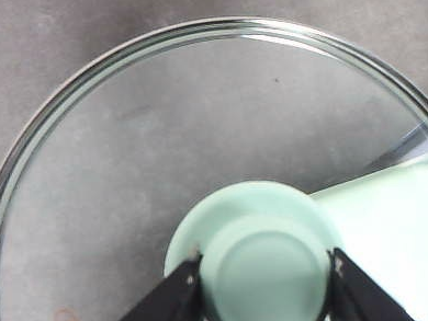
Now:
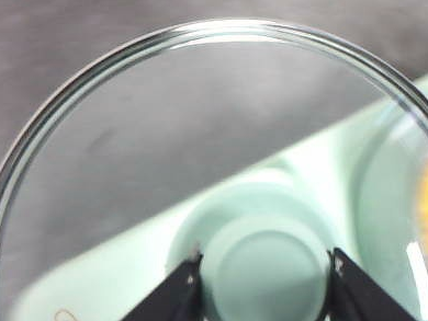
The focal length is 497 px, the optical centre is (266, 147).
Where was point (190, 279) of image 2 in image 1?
on the gripper
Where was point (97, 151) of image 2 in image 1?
[245, 127]
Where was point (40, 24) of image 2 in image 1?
[205, 0]
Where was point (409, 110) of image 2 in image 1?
moved
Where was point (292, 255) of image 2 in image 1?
moved
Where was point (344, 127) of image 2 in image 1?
out of view
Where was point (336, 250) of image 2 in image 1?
on the gripper
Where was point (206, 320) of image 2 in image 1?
moved
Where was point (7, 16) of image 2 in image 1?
out of view
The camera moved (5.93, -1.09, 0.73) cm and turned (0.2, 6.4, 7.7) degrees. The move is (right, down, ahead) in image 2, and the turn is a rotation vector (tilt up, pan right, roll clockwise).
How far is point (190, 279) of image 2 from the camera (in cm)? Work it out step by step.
In image 1: it moves with the camera, so can't triangulate
Depth by eye ~ 10.4 cm
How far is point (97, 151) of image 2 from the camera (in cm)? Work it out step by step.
In image 1: (245, 127)
Lens distortion: small
Without the rotation = (245, 127) rotated by (-0.2, -6.4, -7.7) degrees = (187, 135)
Shift in x = 187 - 97 = 90 px
Pixels from centre = 187 - 266 = -79 px
Depth = (focal length * move right - pixels from centre * move ahead) / shift = (497 * 5.93 - (-79) * 0.73) / 90 = (2947.21 - (-57.67)) / 90 = 3004.88 / 90 = 33.4 cm
